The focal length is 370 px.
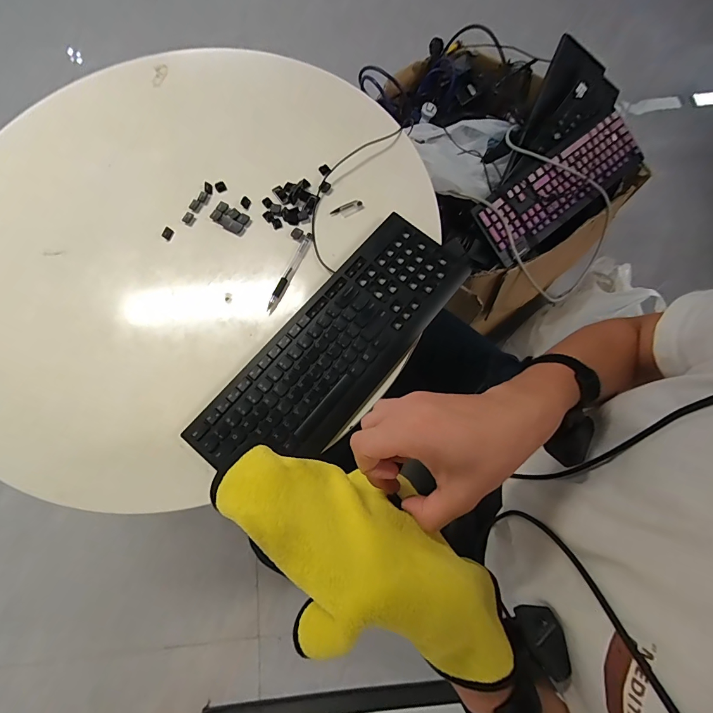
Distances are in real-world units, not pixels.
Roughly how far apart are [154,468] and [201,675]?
0.901 metres

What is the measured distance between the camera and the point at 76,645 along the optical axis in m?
1.005

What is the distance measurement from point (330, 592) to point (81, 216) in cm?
64.3

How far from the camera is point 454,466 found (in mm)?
269

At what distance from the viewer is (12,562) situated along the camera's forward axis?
110.2 centimetres

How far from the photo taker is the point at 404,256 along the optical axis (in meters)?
0.526

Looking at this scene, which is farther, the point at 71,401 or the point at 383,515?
the point at 71,401

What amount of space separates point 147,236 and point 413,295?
40.8cm

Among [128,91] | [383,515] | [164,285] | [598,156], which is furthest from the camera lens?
[598,156]

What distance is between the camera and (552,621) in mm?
304

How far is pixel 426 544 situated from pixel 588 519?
0.146 m

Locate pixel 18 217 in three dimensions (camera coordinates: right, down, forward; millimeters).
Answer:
(-511, -210, 556)

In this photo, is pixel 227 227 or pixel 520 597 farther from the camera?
pixel 227 227

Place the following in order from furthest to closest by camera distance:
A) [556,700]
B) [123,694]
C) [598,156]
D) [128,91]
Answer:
[123,694], [598,156], [128,91], [556,700]

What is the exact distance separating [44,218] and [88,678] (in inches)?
46.44

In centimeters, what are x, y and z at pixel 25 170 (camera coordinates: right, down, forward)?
(-51.3, -28.7, 56.9)

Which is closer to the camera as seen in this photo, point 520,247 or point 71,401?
point 71,401

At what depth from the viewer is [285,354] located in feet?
1.565

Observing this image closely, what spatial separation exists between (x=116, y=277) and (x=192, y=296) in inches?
4.72

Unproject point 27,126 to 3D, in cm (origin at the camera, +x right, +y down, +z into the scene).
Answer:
(-51.9, -36.3, 58.1)

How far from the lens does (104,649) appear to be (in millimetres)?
1007

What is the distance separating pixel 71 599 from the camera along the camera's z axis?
106.5 cm

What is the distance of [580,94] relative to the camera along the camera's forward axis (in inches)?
34.22
